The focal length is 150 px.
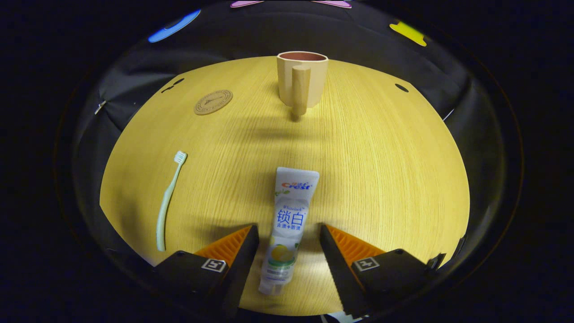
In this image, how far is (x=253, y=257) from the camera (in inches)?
4.43

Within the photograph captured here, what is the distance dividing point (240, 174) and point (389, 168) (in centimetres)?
20.4

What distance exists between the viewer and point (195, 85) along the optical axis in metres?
0.31

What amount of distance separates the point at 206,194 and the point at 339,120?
0.23 meters

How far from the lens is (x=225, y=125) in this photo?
21.1cm

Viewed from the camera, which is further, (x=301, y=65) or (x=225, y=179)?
(x=225, y=179)

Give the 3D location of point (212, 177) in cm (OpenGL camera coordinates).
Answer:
(-9.8, -1.8, -16.9)

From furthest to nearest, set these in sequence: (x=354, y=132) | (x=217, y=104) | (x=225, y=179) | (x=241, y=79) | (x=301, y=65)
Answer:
1. (x=241, y=79)
2. (x=217, y=104)
3. (x=354, y=132)
4. (x=225, y=179)
5. (x=301, y=65)

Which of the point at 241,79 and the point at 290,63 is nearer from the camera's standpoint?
the point at 290,63

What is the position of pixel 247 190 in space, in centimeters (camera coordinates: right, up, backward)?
(-4.7, -3.3, -16.1)

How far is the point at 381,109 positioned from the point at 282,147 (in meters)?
0.23

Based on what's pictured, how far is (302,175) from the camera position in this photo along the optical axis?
0.15m

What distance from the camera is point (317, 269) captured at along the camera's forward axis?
0.12 metres

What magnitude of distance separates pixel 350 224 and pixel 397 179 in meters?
0.10

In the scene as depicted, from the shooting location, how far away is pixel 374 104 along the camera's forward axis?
0.774 ft

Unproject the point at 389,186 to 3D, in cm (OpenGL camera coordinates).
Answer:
(13.6, -3.2, -15.7)

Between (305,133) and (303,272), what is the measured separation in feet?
0.66

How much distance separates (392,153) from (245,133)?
226 mm

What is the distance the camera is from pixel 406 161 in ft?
0.57

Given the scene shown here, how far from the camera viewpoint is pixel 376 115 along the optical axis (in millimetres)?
219

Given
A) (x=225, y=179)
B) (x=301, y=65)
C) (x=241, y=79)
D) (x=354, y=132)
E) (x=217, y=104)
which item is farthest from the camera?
(x=241, y=79)

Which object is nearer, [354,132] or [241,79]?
[354,132]

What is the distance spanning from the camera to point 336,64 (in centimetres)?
34.4
